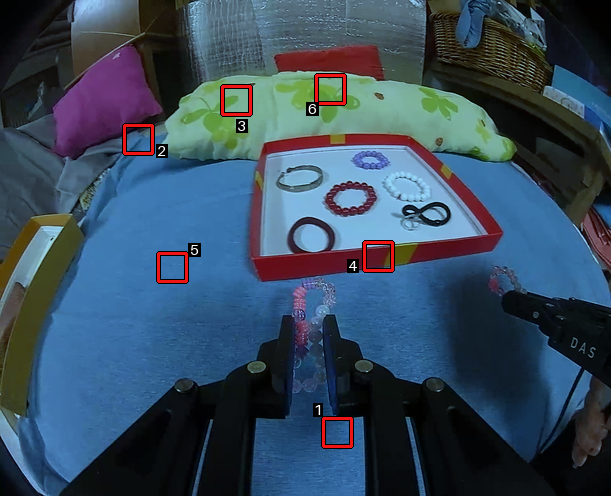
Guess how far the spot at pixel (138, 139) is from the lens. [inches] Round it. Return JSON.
{"value_in": 17}
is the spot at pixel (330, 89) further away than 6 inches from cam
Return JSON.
{"value": true}
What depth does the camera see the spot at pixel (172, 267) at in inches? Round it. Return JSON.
{"value_in": 9}
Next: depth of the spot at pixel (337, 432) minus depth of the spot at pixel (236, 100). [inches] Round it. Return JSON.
{"value_in": -8}
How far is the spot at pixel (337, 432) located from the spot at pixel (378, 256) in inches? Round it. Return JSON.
{"value_in": 6}
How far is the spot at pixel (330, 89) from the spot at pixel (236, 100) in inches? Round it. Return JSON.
{"value_in": 7}
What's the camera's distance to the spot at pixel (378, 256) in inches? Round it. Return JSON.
{"value_in": 8}
